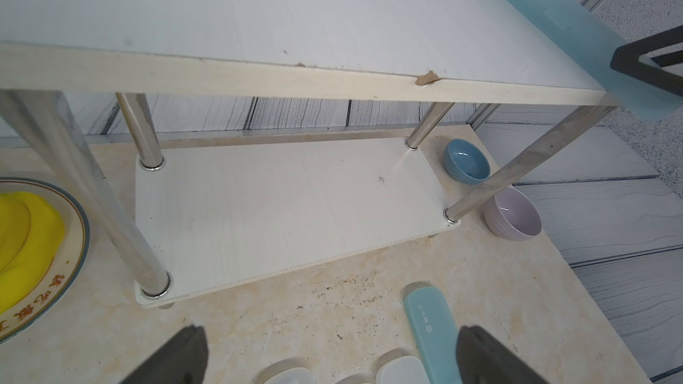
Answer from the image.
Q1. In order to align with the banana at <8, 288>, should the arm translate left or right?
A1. left

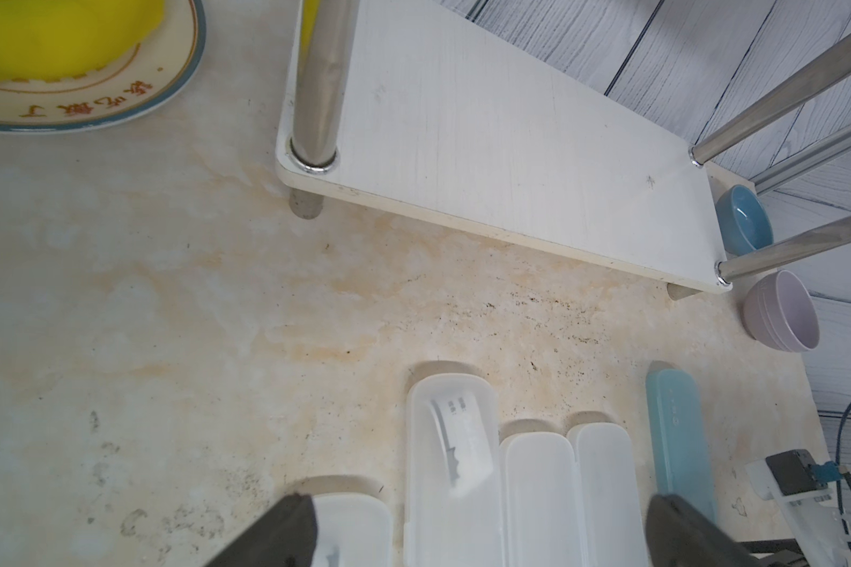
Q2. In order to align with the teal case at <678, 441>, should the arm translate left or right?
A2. right

